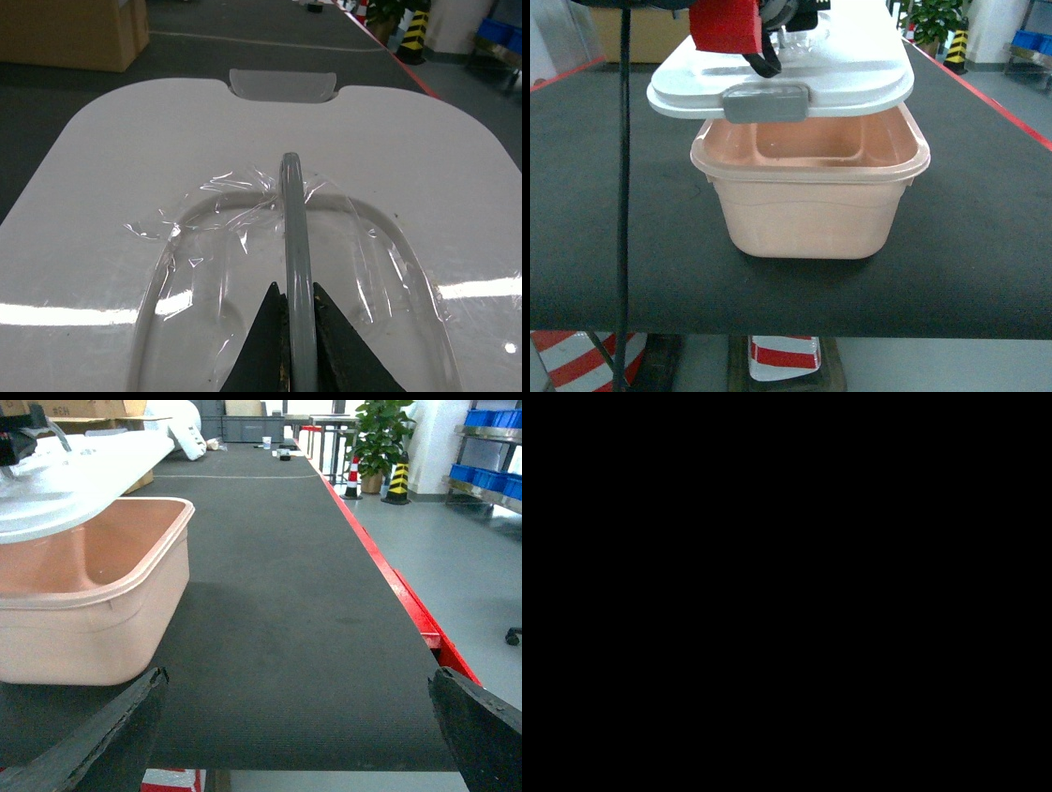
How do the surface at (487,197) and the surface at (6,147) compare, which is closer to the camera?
the surface at (487,197)
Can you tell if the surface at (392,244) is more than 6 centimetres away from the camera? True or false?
true
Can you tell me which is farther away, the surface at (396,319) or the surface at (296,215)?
the surface at (396,319)
